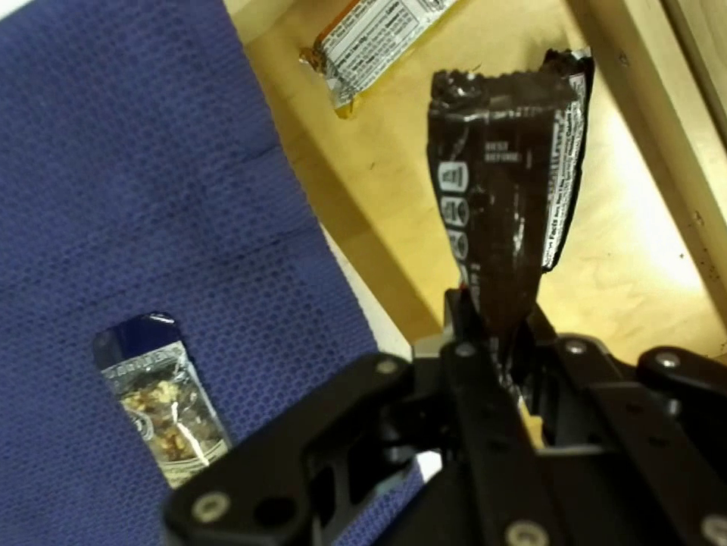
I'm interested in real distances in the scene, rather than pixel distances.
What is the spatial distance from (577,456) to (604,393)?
1.5 cm

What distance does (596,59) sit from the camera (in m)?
0.31

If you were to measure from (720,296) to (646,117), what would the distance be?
5.44 inches

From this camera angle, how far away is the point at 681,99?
9.00 inches

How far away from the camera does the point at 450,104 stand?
0.12 m

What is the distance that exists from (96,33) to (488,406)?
7.31 inches

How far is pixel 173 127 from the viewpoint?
20.7 cm

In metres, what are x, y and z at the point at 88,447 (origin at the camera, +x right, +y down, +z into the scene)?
(-0.141, 0.090, 0.294)

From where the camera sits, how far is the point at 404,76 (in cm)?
33.5

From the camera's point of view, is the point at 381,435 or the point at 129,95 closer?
the point at 381,435

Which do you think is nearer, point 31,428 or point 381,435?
point 381,435

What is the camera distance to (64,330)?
0.26 m

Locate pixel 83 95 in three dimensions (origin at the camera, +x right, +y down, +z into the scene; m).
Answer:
(-0.103, -0.065, 0.208)

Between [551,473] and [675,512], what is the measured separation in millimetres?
20

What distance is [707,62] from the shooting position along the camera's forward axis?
0.680ft

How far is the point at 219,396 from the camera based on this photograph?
26.3 centimetres

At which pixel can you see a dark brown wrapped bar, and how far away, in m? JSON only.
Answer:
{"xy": [490, 190], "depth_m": 0.127}
